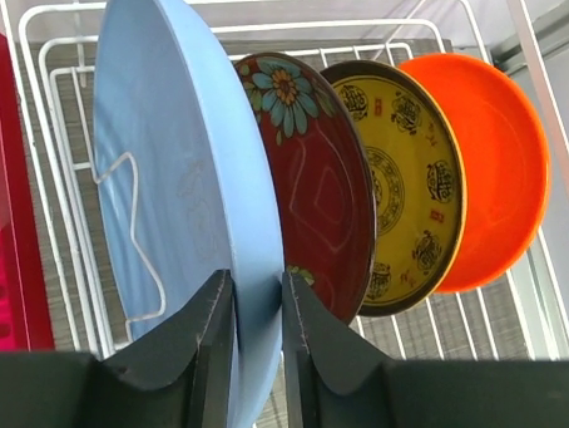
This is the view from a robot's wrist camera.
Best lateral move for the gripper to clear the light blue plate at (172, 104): right.
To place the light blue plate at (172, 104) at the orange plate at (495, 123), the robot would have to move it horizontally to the right in the image.
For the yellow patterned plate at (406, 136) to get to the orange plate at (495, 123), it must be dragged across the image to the right.
